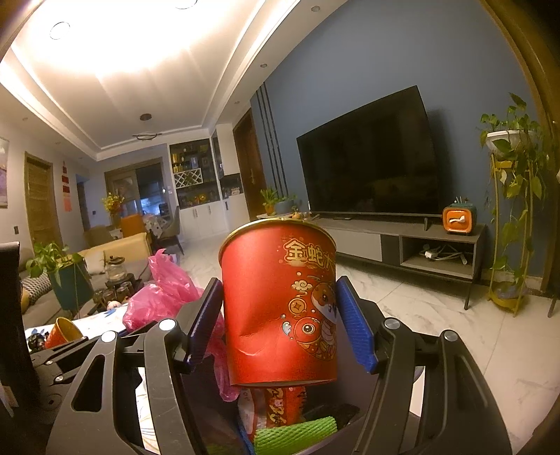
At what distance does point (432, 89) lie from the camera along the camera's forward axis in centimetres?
93.0

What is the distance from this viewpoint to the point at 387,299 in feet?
3.719

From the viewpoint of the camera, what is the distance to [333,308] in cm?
10.2

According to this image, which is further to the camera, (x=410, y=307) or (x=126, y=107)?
(x=126, y=107)

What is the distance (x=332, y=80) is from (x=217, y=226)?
13.162ft

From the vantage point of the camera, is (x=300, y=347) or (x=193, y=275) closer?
(x=300, y=347)

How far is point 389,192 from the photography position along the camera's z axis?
4.583ft

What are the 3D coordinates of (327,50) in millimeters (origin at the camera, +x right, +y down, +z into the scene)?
(465, -1757, 1546)

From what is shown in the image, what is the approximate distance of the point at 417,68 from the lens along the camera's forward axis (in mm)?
946

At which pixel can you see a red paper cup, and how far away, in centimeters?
[277, 308], 9.2 centimeters

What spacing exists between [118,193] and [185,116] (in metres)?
2.318

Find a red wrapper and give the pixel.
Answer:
[280, 406]

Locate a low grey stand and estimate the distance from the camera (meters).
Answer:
(403, 242), 1.139 meters

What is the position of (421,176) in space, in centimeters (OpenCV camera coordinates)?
(89.1, -33.4, 112.7)

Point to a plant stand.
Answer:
(496,227)

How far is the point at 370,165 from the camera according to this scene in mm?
1476

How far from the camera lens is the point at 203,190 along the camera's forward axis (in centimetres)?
474.9

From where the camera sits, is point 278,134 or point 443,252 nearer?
point 443,252

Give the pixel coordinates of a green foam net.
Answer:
(294, 434)

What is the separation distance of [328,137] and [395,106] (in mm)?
752

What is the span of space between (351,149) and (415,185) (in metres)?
0.619

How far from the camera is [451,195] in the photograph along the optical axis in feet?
3.529
